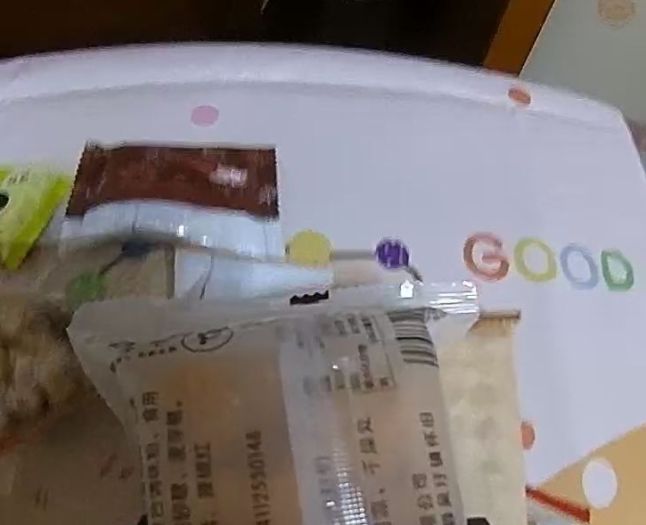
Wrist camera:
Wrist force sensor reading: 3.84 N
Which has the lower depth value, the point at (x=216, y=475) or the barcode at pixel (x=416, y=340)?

point at (x=216, y=475)

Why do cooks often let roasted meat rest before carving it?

Resting helps the meat hold on to its juices when it is cut.

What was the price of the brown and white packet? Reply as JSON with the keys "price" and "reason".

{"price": null, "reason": "The photo can't show what the packet cost."}

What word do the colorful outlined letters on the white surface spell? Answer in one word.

Good

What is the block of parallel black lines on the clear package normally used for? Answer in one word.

Scanning

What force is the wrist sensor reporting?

The wrist sensor is reporting a force of 3.84 N.

